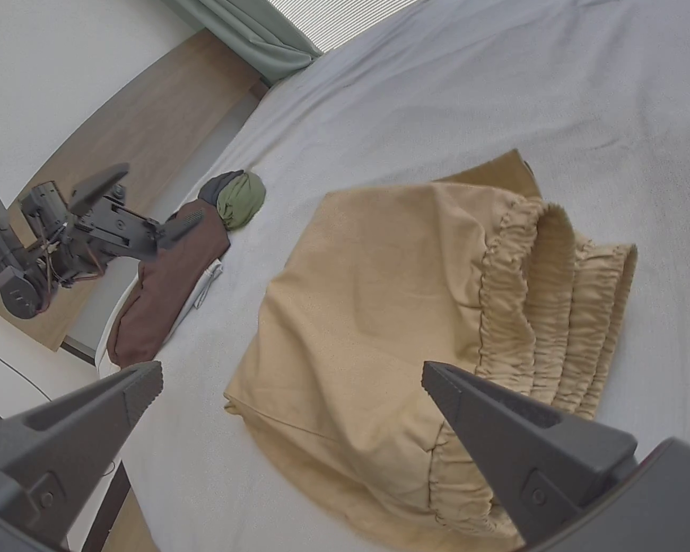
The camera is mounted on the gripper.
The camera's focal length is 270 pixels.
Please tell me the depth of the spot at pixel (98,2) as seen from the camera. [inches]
Around 18.9 inches.

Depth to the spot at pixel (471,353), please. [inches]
It's about 6.3 inches away.

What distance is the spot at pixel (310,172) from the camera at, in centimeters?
It's 41.1 centimeters away.

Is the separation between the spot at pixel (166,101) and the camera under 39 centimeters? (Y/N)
N

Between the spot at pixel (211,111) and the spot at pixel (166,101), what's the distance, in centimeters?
My estimate is 20.3 centimeters.

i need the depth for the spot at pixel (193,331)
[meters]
Looks like 0.369 meters.

